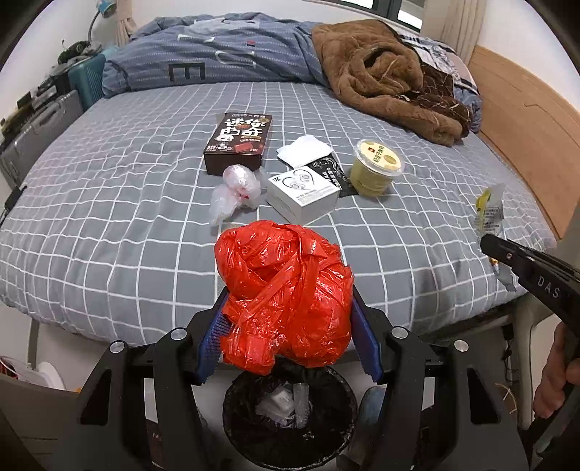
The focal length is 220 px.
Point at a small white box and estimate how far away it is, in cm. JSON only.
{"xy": [299, 193], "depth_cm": 27.2}
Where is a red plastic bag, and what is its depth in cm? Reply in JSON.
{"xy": [289, 282], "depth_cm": 9.2}
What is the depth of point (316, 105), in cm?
60.9
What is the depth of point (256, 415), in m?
0.495
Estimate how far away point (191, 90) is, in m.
0.630
